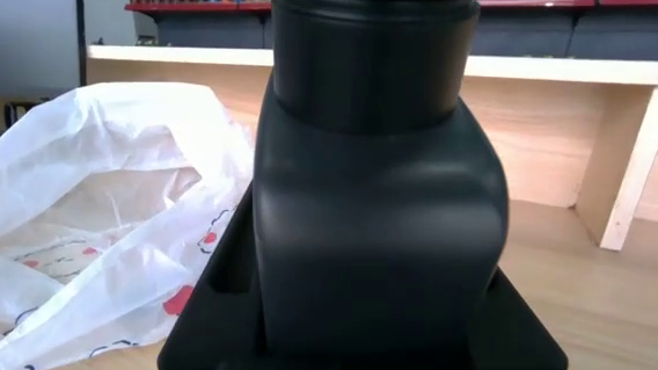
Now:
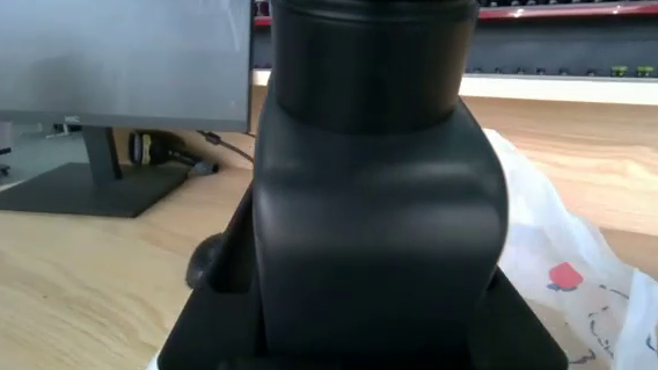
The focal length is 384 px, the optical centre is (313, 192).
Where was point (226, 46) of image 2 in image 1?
[55, 22]
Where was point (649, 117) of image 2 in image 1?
hidden
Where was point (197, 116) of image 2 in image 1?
[33, 83]
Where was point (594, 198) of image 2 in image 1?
hidden
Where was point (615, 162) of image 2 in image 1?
hidden
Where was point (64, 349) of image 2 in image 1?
out of view
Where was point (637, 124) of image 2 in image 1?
hidden
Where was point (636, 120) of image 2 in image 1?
hidden
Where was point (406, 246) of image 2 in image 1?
on the gripper
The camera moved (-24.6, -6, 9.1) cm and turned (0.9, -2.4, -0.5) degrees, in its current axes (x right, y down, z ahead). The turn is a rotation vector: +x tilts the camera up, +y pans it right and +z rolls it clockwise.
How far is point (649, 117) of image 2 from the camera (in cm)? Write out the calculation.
In image 1: hidden, so can't triangulate
Depth ≈ 41.9 cm
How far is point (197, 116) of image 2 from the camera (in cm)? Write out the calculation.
In image 1: (33, 83)
Lens distortion: small
Corrected for the turn = (33, 83) rotated by (-0.9, 2.4, 0.5) degrees = (59, 90)
Shift in x = 59 - 197 = -138 px
Pixels from centre = 59 - 313 = -254 px
Depth = (focal length · move right - pixels from centre · move ahead) / shift = (384 · (-24.6) - (-254) · 9.1) / (-138) = (-9446.4 - (-2311.4)) / (-138) = -7135 / (-138) = 51.7 cm
